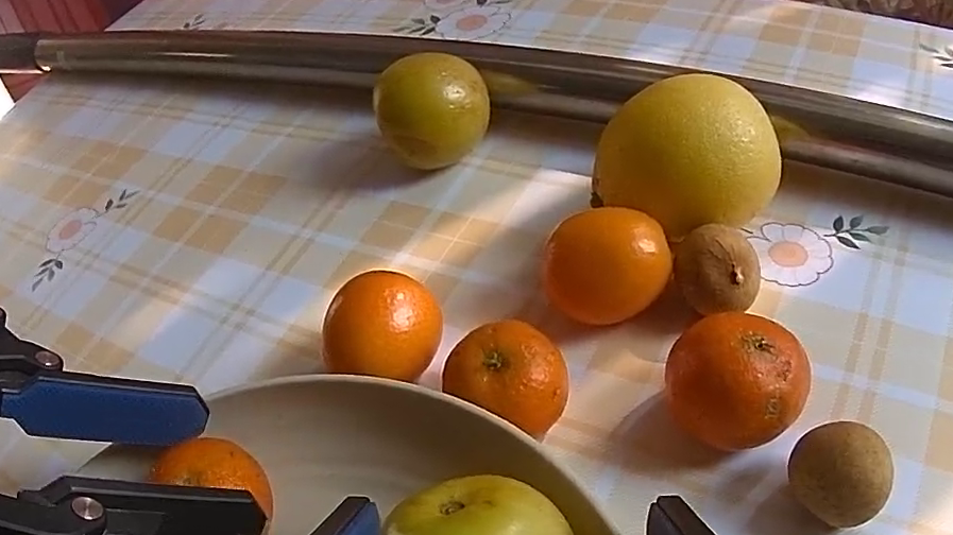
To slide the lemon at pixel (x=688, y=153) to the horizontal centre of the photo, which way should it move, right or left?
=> Left.
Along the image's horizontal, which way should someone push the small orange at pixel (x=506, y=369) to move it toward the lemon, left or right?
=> Right.
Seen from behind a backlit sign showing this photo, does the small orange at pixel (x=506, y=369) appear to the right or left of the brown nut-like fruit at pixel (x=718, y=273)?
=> Right.
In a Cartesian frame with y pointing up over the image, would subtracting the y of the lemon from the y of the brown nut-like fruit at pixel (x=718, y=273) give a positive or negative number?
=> Negative.
